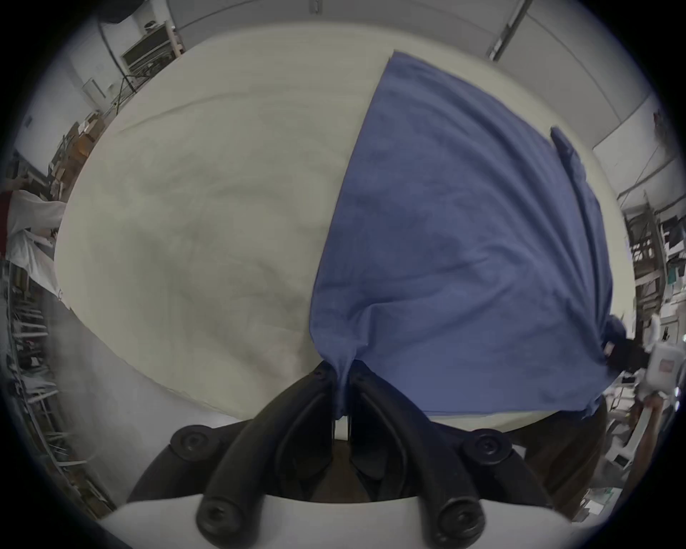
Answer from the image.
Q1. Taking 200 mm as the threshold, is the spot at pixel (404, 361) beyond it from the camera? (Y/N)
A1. N

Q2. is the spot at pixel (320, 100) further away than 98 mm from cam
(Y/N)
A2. Y

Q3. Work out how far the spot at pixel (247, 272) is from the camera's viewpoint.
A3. Its depth is about 136 mm.

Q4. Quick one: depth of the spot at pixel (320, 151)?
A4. 142 mm from the camera.

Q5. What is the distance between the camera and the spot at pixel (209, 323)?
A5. Estimated at 134 mm.

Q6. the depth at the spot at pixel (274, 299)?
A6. Around 136 mm.

